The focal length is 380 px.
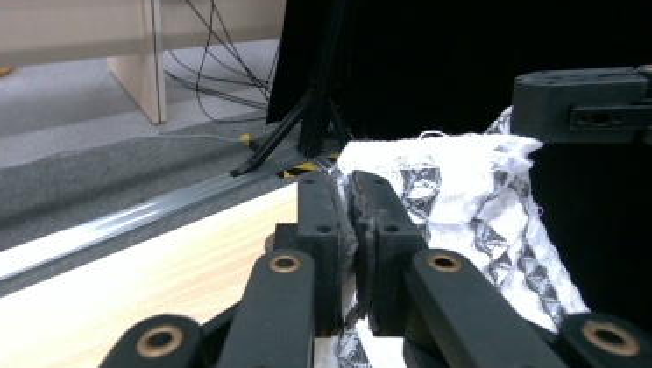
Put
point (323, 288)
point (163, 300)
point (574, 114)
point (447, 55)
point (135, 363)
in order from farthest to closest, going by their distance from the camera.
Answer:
point (447, 55) > point (163, 300) > point (574, 114) > point (323, 288) > point (135, 363)

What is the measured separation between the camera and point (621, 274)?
0.92 m

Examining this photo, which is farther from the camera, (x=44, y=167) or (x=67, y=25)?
(x=44, y=167)

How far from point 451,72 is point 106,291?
1.04m

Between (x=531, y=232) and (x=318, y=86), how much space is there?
130.5 centimetres

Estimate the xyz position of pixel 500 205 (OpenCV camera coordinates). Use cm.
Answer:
(6.2, 0.8, 13.8)

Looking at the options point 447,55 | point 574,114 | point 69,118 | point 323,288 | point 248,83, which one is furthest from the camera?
point 248,83

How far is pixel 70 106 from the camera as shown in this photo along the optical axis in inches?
60.03

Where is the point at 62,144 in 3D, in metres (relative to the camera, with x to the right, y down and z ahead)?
(-0.968, -0.144, 1.344)

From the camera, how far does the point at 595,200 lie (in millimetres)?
889

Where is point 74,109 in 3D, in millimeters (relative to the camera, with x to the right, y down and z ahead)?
(-1037, -307, 1509)

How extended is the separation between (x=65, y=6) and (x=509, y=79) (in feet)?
4.29

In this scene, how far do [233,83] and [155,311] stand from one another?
68.85 inches

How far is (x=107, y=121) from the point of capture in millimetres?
1502

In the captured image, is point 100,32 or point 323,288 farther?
point 100,32

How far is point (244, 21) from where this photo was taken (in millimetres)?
1536

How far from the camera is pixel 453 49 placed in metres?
1.08

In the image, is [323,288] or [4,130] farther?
[4,130]

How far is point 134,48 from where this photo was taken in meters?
1.34

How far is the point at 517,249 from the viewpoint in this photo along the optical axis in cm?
13.9

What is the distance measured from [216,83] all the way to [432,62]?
1.17 m

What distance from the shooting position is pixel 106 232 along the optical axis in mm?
1105

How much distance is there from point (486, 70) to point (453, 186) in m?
1.04
